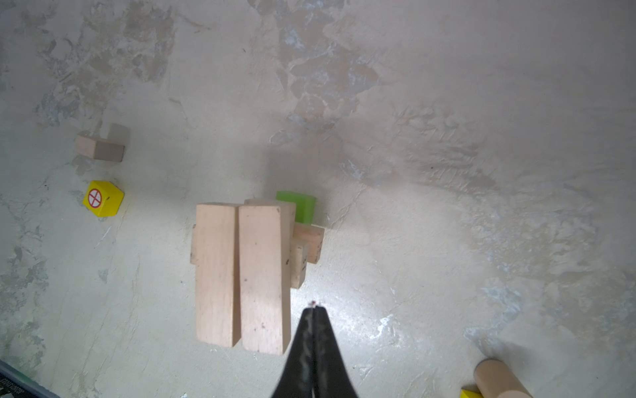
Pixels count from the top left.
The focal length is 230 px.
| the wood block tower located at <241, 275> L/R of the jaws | left |
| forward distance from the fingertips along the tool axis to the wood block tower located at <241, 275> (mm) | 30 |
